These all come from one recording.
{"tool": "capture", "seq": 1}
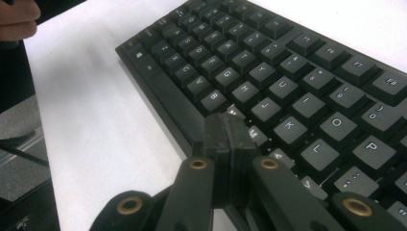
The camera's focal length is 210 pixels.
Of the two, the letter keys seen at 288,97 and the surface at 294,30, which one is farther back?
the surface at 294,30
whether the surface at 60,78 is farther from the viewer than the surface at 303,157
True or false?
true
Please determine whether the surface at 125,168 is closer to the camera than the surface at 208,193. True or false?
false
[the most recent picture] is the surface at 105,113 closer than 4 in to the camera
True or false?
false
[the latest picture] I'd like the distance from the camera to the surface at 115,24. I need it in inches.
10.5 in
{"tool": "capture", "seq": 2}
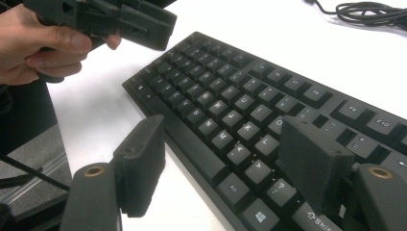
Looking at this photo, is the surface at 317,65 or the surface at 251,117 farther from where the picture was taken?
the surface at 317,65
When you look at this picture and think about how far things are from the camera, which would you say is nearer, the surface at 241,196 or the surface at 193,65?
the surface at 241,196
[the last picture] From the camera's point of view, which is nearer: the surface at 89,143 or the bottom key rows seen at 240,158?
the bottom key rows seen at 240,158
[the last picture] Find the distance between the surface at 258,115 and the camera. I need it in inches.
6.6 in
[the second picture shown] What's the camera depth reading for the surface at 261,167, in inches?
5.5 in
